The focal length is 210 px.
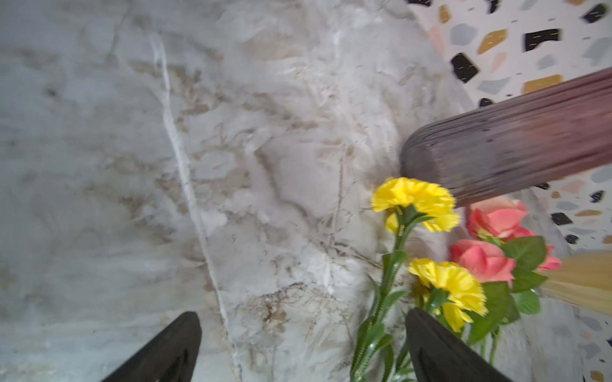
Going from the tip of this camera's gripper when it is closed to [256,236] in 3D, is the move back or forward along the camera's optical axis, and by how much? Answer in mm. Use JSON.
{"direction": "forward", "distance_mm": 75}

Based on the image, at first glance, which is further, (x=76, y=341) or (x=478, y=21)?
(x=478, y=21)

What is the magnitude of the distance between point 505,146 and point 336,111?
158mm

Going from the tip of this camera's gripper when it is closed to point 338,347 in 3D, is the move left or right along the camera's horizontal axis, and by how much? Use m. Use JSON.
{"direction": "right", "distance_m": 0.032}

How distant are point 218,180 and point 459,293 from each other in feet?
0.744

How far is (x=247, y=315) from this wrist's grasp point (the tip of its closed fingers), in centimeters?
8.0

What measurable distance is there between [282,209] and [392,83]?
232 mm

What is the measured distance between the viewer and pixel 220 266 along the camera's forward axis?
15.4cm

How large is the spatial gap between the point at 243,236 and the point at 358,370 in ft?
0.468

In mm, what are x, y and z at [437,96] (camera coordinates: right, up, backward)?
(216, 153, -342)

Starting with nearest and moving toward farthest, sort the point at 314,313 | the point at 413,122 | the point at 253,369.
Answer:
1. the point at 253,369
2. the point at 314,313
3. the point at 413,122

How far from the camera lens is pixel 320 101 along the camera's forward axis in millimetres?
224

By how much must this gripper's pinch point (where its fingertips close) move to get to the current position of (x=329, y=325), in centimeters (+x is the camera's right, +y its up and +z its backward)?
(2.4, -5.4, -9.4)

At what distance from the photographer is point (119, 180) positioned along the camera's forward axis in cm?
13.4

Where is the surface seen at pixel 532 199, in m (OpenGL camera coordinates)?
(0.516, 0.000, -0.480)

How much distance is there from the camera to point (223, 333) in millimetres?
148

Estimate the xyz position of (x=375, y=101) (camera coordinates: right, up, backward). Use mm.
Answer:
(91, 113, -267)

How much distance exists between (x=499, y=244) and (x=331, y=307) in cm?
28.6

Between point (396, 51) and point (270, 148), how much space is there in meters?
0.256

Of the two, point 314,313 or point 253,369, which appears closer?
point 253,369

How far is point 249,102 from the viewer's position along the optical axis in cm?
18.5

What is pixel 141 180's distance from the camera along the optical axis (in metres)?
0.139

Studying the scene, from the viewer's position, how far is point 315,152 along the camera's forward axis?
0.210 meters

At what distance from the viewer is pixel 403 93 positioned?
0.979 feet

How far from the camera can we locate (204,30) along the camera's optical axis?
0.175 m

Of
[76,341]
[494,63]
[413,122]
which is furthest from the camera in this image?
[494,63]

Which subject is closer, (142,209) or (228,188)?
(142,209)
